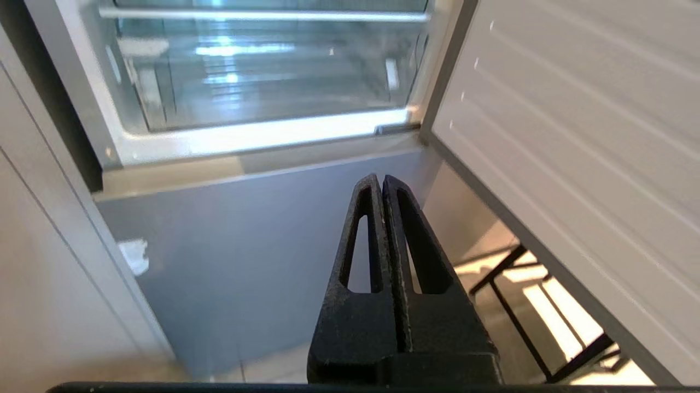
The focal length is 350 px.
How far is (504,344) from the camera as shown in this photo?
3.962ft

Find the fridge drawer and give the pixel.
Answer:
(262, 109)

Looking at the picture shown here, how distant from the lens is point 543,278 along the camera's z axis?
139.2 cm

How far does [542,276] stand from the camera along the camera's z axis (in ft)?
4.59
